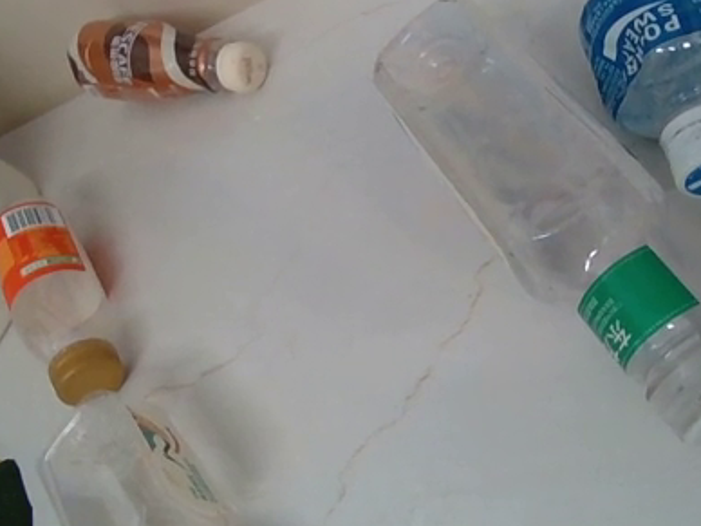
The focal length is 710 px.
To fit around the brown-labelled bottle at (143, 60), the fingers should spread 1.9 inches.
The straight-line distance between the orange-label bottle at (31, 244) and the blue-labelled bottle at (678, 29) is 15.5 inches.
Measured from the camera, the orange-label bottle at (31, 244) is 18.0 inches away.
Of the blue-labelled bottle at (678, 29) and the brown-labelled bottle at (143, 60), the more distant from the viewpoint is the brown-labelled bottle.
